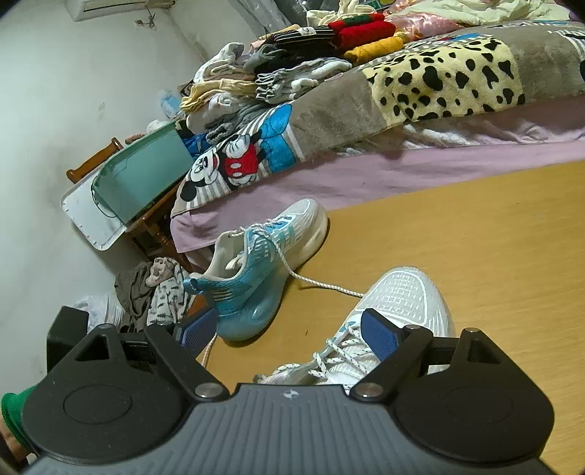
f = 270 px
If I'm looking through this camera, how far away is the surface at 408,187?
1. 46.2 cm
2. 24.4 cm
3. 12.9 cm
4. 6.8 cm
1
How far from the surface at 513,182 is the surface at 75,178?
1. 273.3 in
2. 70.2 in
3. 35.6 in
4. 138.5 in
2
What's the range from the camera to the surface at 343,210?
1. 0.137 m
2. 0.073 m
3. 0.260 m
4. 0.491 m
4
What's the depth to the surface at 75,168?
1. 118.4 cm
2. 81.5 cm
1
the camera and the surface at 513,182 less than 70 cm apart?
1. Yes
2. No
1
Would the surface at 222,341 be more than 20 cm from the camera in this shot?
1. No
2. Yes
2
